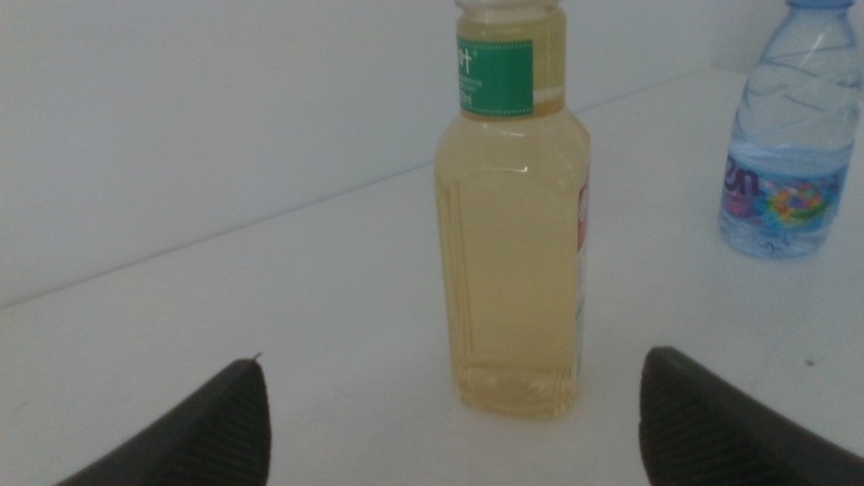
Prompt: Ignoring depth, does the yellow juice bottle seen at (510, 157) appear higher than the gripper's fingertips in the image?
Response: Yes.

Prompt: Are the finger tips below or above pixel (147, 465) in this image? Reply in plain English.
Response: The finger tips appear above pixel (147, 465) in the image.

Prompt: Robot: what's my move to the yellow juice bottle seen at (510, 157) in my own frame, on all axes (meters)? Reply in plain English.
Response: Move 0.025 meters to the right, 0.017 meters up and 0.122 meters forward.

